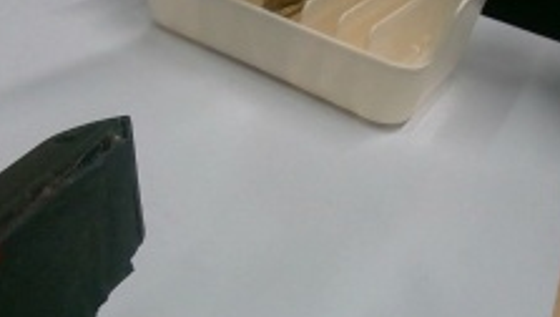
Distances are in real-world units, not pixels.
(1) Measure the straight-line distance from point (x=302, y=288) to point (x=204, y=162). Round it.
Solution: About 9 centimeters.
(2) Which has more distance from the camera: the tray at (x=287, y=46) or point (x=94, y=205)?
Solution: The tray at (x=287, y=46).
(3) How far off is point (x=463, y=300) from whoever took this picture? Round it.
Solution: About 25 centimeters.
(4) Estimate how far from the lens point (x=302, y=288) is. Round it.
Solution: About 24 centimeters.
